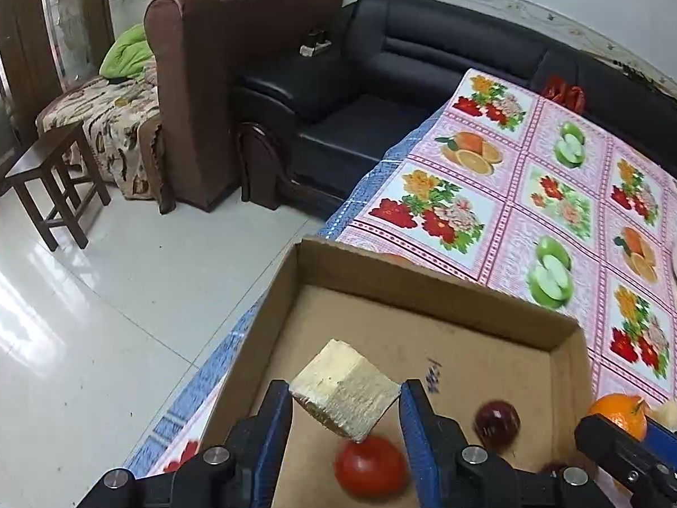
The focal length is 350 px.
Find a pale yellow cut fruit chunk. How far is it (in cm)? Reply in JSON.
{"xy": [343, 396], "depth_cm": 10.5}
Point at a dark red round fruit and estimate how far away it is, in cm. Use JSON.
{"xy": [498, 422], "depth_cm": 17.0}
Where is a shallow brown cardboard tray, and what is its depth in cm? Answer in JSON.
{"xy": [567, 350], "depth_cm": 20.9}
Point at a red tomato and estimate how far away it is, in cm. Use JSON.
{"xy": [370, 466], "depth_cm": 14.4}
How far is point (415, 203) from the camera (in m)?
0.301
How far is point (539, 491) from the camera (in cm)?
6.5
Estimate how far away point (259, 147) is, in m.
1.183
